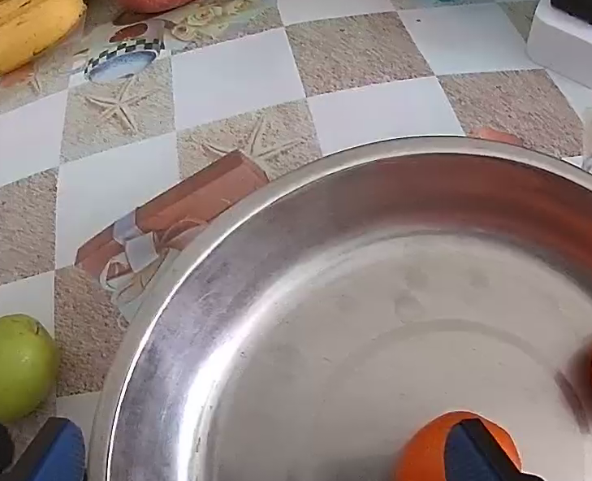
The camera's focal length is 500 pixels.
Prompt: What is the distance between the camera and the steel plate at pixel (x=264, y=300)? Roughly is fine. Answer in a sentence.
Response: I'd say 7 inches.

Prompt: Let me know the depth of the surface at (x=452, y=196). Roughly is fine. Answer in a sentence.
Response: The depth is 7 inches.

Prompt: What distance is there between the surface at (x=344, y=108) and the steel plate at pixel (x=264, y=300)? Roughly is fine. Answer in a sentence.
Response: I'd say 4 inches.

